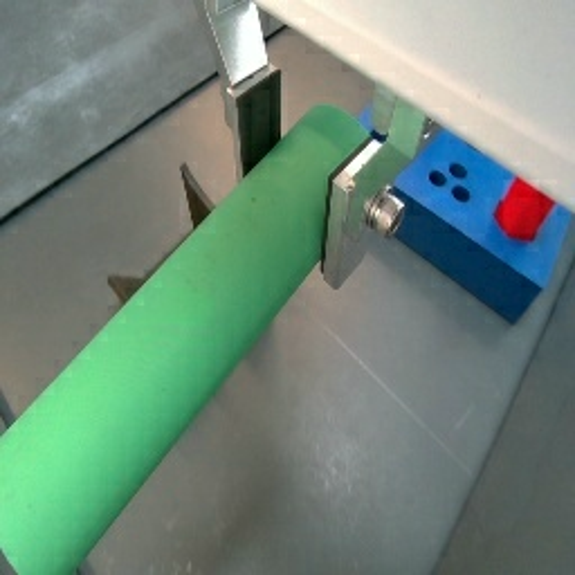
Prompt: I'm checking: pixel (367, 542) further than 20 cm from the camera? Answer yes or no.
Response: yes

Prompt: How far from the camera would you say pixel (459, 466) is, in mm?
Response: 294 mm

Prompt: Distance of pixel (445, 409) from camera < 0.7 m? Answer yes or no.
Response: yes

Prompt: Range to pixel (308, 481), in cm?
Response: 29.0 cm

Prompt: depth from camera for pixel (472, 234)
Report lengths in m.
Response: 0.338 m

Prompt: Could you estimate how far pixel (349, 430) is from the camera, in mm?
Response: 308 mm

